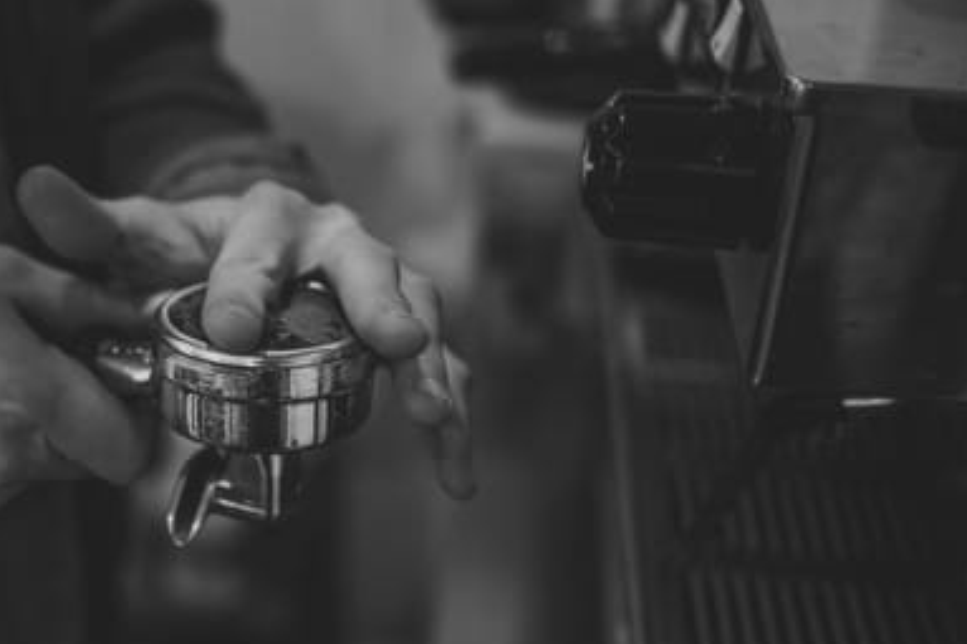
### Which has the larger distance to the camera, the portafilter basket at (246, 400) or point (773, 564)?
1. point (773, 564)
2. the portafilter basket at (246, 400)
1

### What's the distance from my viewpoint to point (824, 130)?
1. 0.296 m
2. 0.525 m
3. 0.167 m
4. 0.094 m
2

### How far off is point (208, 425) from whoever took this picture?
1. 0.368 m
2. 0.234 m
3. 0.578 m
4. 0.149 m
3

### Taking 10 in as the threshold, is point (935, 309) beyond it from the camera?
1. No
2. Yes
2

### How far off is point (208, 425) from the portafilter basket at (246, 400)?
0.018 m

